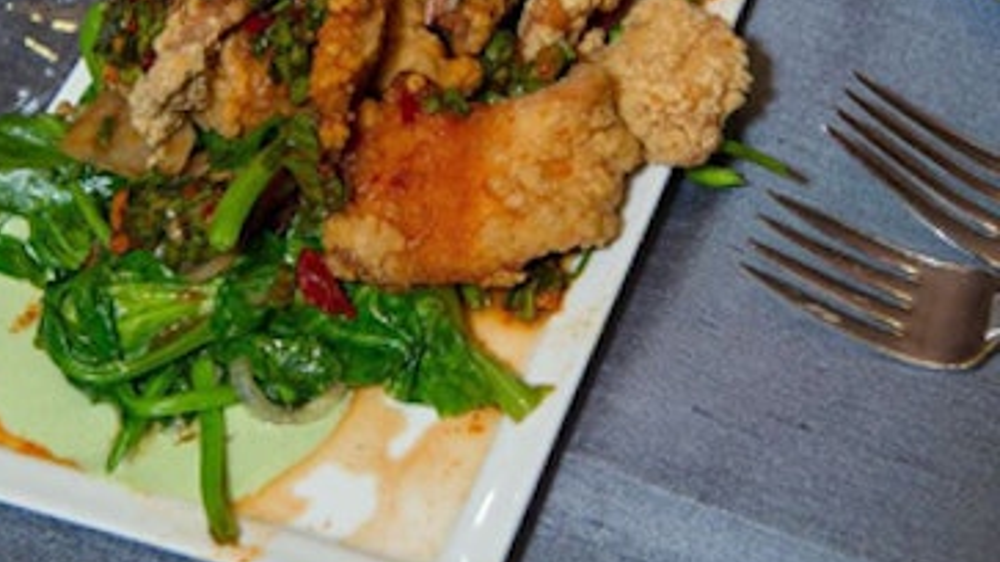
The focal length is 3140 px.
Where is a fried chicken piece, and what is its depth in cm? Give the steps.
Position in the image: (483, 185)
Edge pixels: (323, 232), (634, 139)
Span in the image = sqrt((634 - 323)^2 + (232 - 139)^2) = 325 px
Real span: about 6.5 cm
Depth = focal length * real span / span in the image = 3140 * 6.5 / 325 = 62.8 cm
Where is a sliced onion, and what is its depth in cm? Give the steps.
Position in the image: (271, 406)
Edge pixels: (232, 387), (329, 411)
Span in the image = sqrt((329 - 232)^2 + (411 - 387)^2) = 100 px
Real span: about 2.0 cm
Depth = focal length * real span / span in the image = 3140 * 2.0 / 100 = 62.8 cm
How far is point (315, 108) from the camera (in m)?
0.638
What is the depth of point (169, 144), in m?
0.656
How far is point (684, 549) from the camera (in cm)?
61.1
